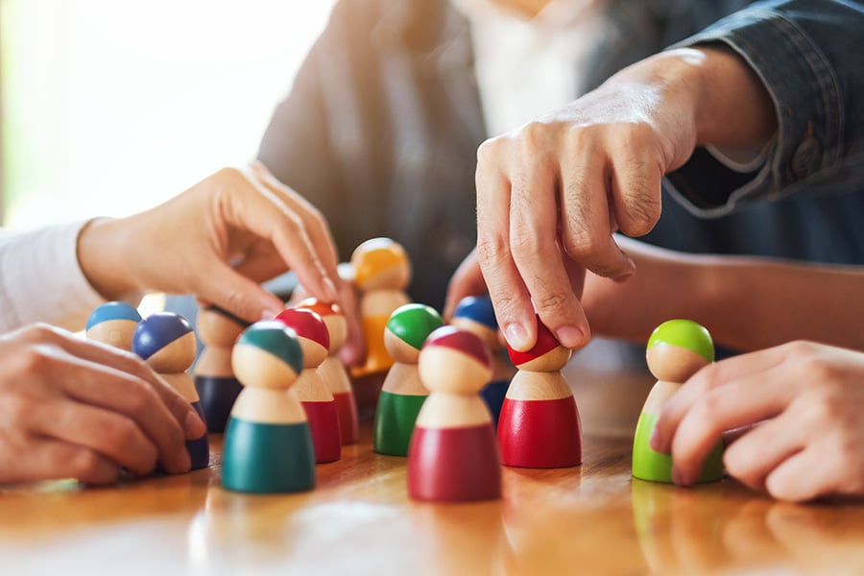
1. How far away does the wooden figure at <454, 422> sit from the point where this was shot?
51.1 centimetres.
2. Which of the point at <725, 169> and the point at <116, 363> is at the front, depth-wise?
The point at <116, 363>.
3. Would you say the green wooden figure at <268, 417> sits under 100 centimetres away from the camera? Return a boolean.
True
